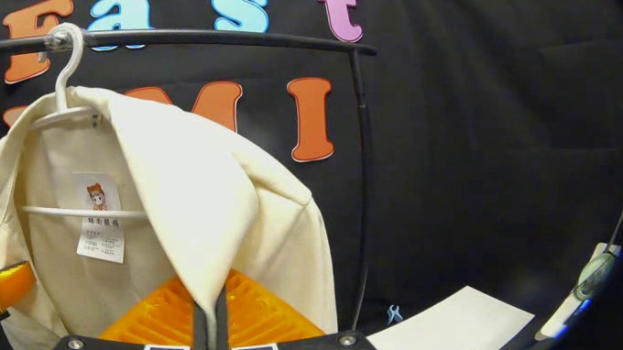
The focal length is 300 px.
Compute the depth of the surface at x=407, y=48 in camera coordinates. (Unit: cm) Reply in plain English.

Roughly 119.2 cm.

Judging from the image, how far is the surface at x=124, y=255 from the surface at x=377, y=169 (cm)? Reply in plain English.

My estimate is 101.7 cm.

Let me know the depth of the surface at x=292, y=279. (Unit: cm) Reply in plain English.

20.7 cm.

